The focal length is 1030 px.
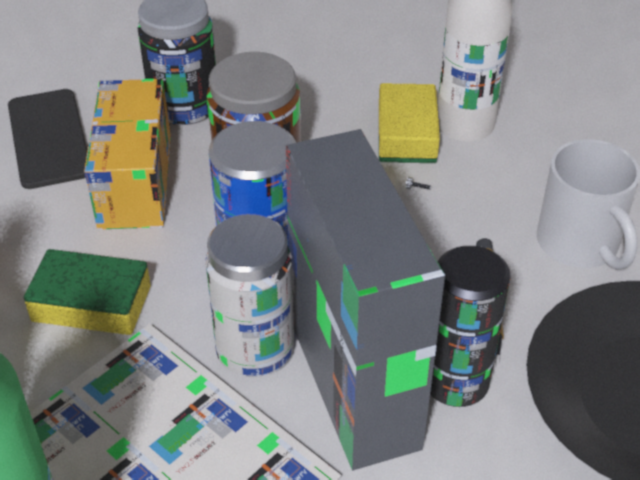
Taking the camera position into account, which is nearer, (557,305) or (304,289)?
(304,289)

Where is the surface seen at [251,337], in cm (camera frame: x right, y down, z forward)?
(-5.2, 7.4, 78.7)

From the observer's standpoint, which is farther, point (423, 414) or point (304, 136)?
point (304, 136)

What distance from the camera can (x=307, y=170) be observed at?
709mm

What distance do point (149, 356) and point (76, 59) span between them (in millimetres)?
439

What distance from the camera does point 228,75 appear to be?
3.030 feet

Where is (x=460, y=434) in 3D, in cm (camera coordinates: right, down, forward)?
(10.7, 14.9, 79.1)

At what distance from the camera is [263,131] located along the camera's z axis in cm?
87.4

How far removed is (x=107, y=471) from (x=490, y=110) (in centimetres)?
50.9

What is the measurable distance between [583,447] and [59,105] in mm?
624

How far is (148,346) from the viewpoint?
84.0 cm

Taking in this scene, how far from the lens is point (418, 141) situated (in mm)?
991

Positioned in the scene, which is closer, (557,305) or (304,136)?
(557,305)

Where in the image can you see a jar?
(251, 294)

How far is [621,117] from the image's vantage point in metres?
1.062

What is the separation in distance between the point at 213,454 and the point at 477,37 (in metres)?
0.448

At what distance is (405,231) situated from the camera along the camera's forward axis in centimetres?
66.8

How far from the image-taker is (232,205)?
0.865m

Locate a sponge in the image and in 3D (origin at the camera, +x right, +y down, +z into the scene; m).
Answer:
(408, 123), at (0.086, -0.113, 1.004)
